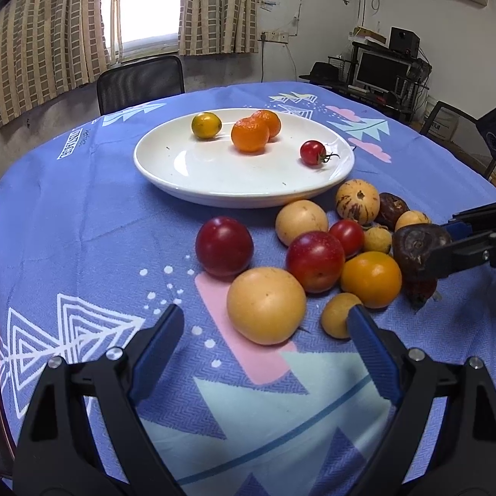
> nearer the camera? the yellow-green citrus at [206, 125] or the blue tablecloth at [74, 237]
The blue tablecloth
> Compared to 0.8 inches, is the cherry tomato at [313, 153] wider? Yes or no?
Yes
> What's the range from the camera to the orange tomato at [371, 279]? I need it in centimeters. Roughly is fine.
Approx. 14 centimeters
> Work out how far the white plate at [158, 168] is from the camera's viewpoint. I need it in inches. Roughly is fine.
Approx. 9 inches
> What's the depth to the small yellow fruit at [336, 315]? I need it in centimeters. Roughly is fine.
Approx. 12 centimeters
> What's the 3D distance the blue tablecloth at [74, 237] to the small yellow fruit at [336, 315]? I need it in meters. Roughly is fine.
Approx. 0.23 meters
